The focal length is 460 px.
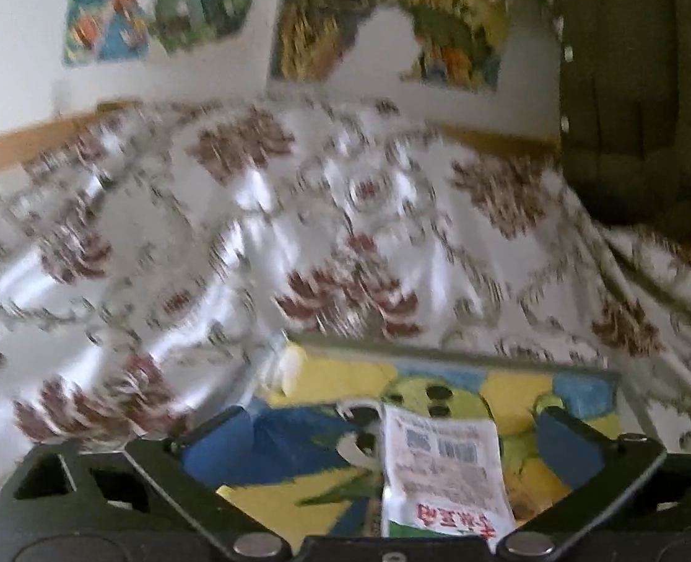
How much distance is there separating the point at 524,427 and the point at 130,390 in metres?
0.34

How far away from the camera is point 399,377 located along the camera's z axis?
432 mm

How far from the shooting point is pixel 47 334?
1.188 ft

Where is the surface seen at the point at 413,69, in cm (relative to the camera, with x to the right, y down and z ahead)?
(14.5, -48.2, 96.8)

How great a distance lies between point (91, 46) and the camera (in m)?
0.91

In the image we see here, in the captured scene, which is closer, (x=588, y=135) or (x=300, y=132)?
(x=300, y=132)

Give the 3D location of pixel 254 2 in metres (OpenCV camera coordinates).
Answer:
(-0.219, -0.624, 0.895)

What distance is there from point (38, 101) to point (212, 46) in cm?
50.6

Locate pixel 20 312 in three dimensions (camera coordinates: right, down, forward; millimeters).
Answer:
(-312, 26, 361)

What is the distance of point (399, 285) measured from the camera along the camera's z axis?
1.762 ft

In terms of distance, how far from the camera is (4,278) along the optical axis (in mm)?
341

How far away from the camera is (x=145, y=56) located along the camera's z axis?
0.93 m

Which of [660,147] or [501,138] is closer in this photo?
[660,147]

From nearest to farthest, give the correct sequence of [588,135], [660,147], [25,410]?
[25,410], [660,147], [588,135]

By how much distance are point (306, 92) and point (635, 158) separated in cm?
69.8

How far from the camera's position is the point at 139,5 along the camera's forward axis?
87.8cm

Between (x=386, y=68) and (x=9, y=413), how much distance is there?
0.96 meters

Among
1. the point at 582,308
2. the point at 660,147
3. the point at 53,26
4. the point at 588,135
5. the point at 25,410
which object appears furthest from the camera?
the point at 53,26

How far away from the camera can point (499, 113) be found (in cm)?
101.0

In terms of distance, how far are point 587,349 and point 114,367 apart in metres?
0.49

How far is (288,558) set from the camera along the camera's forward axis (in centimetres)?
5.7

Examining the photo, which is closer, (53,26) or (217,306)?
(217,306)

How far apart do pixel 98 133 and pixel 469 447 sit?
0.80 m
